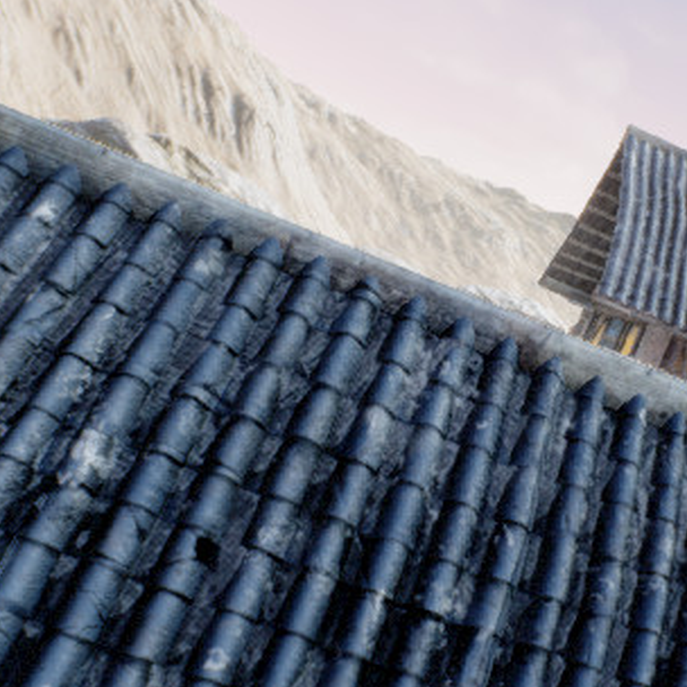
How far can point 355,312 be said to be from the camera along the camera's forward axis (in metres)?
2.70

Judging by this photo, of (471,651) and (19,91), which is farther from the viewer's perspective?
(19,91)

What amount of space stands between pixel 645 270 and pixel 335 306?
8.89 metres

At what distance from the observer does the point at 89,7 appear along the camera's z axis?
61.5 metres

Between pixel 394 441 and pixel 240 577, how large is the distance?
2.17 ft

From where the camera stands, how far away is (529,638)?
7.41 feet

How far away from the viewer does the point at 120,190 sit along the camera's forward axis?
9.27ft

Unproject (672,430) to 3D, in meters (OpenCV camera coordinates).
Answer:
(1.31, 0.35, 2.67)

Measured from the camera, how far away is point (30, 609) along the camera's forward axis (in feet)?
7.13

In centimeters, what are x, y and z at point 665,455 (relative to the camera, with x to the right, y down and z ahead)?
(125, 44, 262)

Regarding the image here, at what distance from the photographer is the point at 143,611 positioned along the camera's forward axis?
219 centimetres

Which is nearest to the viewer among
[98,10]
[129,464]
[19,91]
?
[129,464]

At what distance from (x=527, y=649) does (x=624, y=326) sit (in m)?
10.6

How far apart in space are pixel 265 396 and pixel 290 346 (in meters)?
0.21

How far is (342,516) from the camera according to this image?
2.35 metres

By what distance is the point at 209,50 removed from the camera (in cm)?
7182

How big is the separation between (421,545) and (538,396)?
0.72m

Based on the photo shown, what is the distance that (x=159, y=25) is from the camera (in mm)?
67963

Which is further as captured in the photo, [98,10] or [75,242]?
[98,10]

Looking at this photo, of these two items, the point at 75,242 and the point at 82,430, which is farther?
the point at 75,242

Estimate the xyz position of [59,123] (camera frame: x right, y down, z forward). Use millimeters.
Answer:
(-12618, -10190, 37335)

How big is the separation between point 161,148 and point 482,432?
3869cm

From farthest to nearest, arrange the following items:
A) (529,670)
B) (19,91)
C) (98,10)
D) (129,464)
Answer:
(98,10), (19,91), (129,464), (529,670)
